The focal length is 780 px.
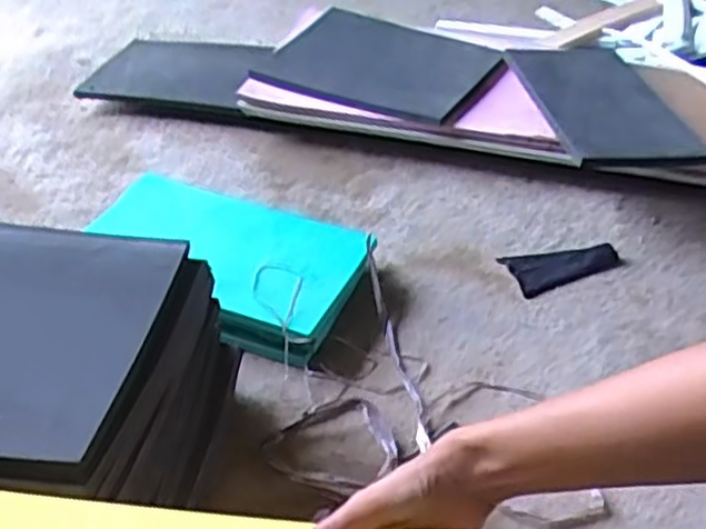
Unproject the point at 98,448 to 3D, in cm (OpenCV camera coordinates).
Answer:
(-15.6, 11.3, 48.3)

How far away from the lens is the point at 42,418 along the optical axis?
1.625 feet

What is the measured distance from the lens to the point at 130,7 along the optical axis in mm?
1381

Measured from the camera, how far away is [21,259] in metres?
0.617

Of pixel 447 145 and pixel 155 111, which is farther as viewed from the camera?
pixel 155 111

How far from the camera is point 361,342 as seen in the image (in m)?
0.738

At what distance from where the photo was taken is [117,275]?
1.968 feet

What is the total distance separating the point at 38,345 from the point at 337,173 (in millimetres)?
557

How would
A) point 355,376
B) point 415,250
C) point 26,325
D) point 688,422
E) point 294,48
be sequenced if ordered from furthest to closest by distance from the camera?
point 294,48
point 415,250
point 355,376
point 26,325
point 688,422

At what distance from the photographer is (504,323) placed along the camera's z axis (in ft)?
2.522

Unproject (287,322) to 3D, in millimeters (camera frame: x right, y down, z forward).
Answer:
(-59, 53, 707)

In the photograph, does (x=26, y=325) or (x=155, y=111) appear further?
(x=155, y=111)

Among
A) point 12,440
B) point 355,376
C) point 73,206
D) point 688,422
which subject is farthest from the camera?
point 73,206

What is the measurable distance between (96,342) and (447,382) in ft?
1.028

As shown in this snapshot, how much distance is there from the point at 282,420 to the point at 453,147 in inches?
17.35

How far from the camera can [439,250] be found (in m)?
0.852

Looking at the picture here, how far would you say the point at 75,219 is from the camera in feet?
3.031

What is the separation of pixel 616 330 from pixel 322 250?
0.300 m

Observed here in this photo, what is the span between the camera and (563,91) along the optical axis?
3.180ft

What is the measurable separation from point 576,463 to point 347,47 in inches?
30.74

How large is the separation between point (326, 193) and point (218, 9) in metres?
0.575

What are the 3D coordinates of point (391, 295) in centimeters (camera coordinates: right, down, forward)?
(4.1, 3.2, 81.7)

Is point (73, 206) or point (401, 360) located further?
point (73, 206)
